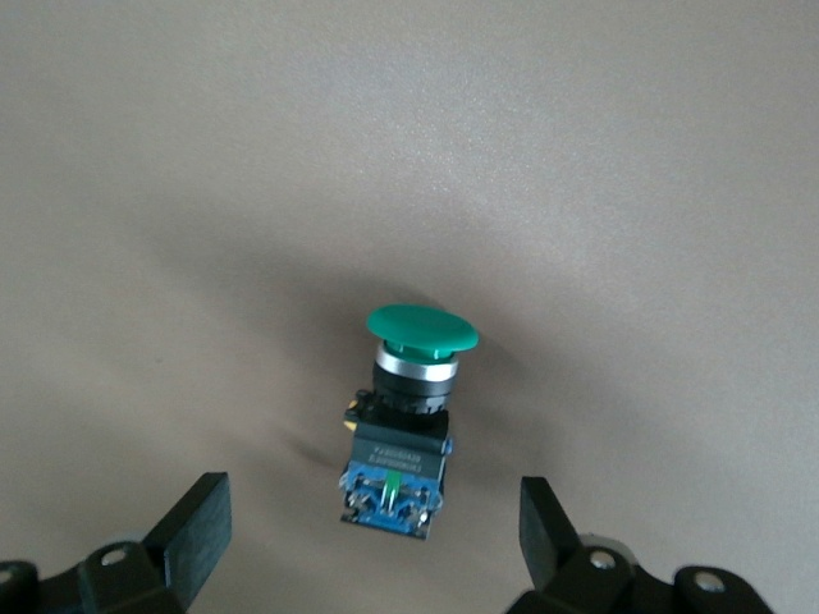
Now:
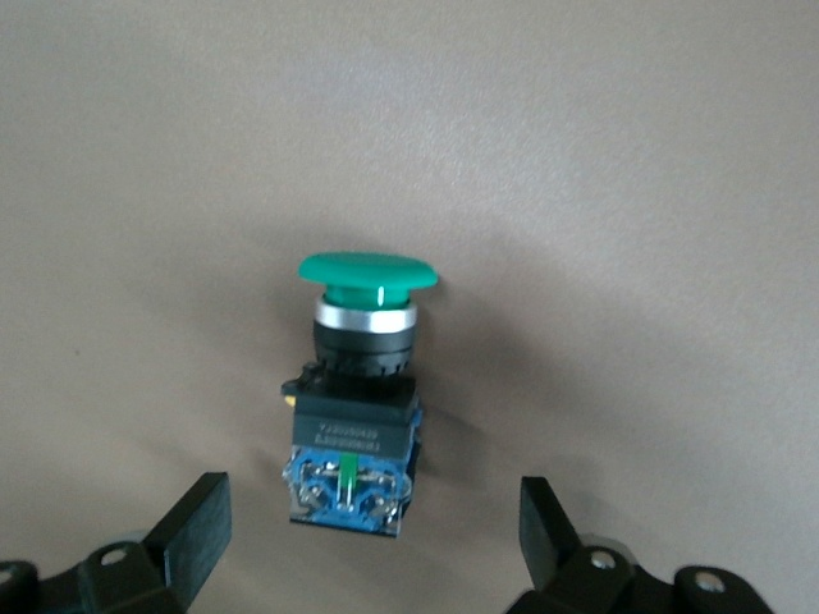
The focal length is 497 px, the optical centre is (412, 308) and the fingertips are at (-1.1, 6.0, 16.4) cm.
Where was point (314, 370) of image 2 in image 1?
[366, 397]
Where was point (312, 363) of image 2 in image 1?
[366, 391]
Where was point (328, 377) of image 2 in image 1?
[381, 407]
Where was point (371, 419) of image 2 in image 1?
[416, 447]
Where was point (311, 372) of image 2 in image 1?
[364, 400]
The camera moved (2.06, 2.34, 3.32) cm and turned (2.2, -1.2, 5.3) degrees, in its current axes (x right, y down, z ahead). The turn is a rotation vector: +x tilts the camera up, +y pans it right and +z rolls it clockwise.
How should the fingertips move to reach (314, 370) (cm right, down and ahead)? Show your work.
Match in image 1: (366, 397)
Lens distortion: small
Without the rotation = (366, 397) rotated by (-2.2, 1.2, -5.3) degrees = (385, 420)
Disparity in x = 385 − 314 = 71 px
Pixels from centre = 385 − 412 = -27 px
Depth = (focal length × move right − pixels from centre × move ahead) ÷ disparity = (497 × 2.06 − (-27) × 3.32) ÷ 71 = (1023.82 − (-89.64)) ÷ 71 = 1113.46 ÷ 71 = 15.7 cm
Right of the camera = (x − centre x) × depth ÷ focal length = (314 − 412) × 15.7 ÷ 497 = -3.1 cm
Down from the camera = (y − centre y) × depth ÷ focal length = (370 − 308) × 15.7 ÷ 497 = 2.0 cm
Offset = (right, down, depth) − fingertips = (-3.1, 2.0, 15.7) − (-1.1, 6.0, 16.4) = (-2.0, -4.0, -0.7) cm
Is that point where the fingertips would close? no
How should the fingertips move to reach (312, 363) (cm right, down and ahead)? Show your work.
Match in image 1: (366, 391)
Lens distortion: small
Without the rotation = (366, 391) rotated by (-2.2, 1.2, -5.3) degrees = (385, 414)
Disparity in x = 385 − 312 = 73 px
Pixels from centre = 385 − 412 = -27 px
Depth = (focal length × move right − pixels from centre × move ahead) ÷ disparity = (497 × 2.06 − (-27) × 3.32) ÷ 73 = (1023.82 − (-89.64)) ÷ 73 = 1113.46 ÷ 73 = 15.3 cm
Right of the camera = (x − centre x) × depth ÷ focal length = (312 − 412) × 15.3 ÷ 497 = -3.1 cm
Down from the camera = (y − centre y) × depth ÷ focal length = (363 − 308) × 15.3 ÷ 497 = 1.7 cm
Offset = (right, down, depth) − fingertips = (-3.1, 1.7, 15.3) − (-1.1, 6.0, 16.4) = (-2.0, -4.3, -1.1) cm
Is that point where the fingertips would close? no
